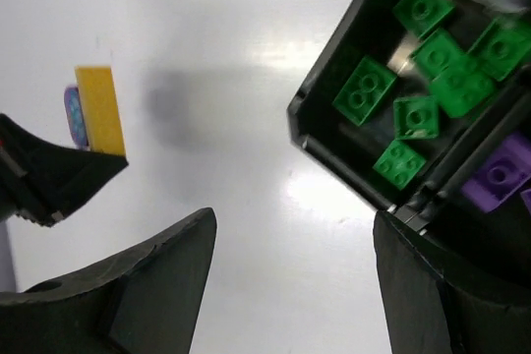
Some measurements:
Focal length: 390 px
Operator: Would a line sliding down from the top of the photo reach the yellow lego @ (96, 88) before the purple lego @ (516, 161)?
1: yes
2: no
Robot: 1
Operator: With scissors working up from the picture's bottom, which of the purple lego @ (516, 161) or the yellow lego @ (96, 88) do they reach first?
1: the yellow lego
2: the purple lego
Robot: 2
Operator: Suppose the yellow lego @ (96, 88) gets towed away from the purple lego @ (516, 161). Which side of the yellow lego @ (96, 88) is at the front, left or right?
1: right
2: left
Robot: 2
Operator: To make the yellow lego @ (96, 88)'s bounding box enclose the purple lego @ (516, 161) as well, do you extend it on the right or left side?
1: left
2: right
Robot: 2
